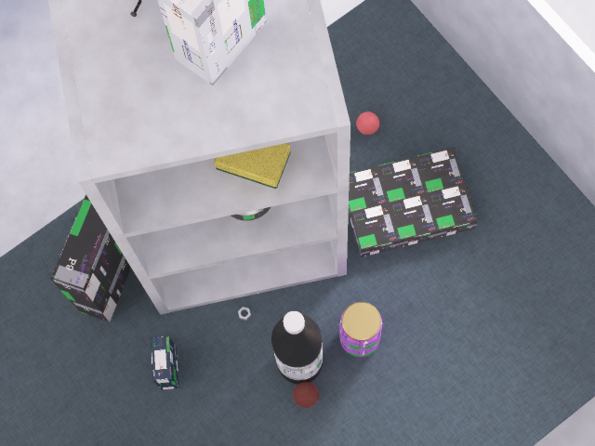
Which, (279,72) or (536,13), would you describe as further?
(536,13)

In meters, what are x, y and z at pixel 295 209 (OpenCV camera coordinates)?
(-0.004, -0.021, 1.819)

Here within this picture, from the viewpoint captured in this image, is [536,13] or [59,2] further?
[536,13]

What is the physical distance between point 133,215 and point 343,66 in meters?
0.68

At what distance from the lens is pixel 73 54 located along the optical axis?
1428 mm

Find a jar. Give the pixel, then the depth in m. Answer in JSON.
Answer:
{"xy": [361, 329], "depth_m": 1.866}

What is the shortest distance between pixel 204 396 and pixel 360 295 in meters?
0.31

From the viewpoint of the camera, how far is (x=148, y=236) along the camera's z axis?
5.951 ft

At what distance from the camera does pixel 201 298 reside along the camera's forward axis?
2007 millimetres

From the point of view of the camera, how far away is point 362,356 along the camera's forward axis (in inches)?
77.68

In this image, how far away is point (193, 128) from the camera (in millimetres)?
1394

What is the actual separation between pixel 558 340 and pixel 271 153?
2.219 ft

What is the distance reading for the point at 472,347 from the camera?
198.2 cm

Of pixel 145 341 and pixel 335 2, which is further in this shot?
pixel 335 2

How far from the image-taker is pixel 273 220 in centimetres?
181.5

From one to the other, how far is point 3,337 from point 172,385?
308 millimetres

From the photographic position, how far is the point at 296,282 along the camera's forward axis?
2.01 metres

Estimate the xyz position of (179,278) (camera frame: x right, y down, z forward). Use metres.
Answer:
(-0.199, 0.093, 2.018)
